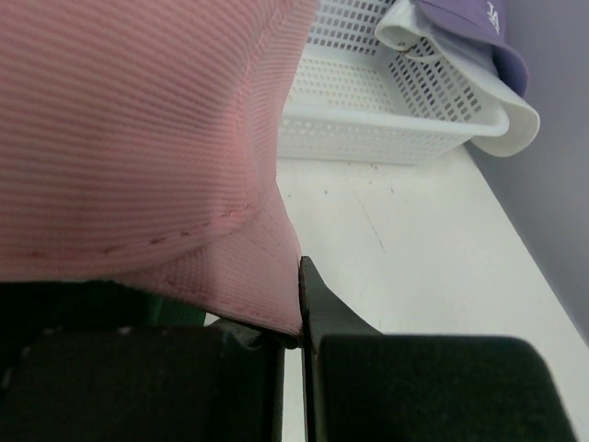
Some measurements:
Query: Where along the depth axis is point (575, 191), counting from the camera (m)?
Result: 0.45 m
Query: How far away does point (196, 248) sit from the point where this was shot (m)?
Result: 0.07 m
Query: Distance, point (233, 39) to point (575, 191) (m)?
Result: 0.53 m
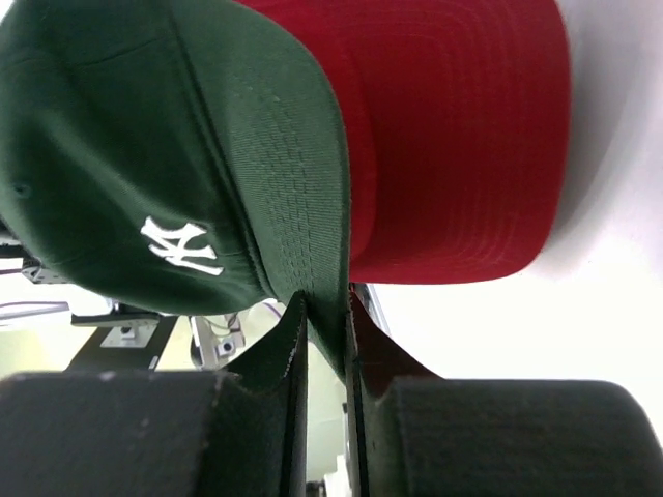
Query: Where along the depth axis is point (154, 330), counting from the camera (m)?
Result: 1.15 m
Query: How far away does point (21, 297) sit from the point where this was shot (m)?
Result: 1.02 m
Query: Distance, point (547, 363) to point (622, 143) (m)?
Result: 0.11 m
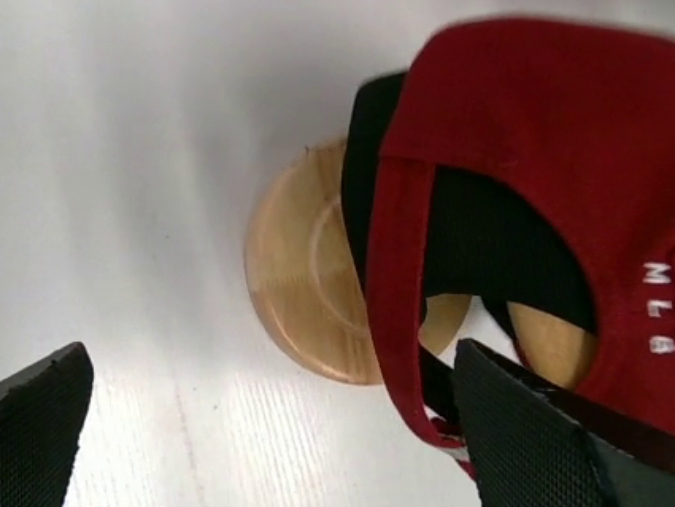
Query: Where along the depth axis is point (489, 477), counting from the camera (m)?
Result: 0.13 m
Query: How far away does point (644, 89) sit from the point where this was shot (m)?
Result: 0.19 m
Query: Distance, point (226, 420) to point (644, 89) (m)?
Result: 0.27 m
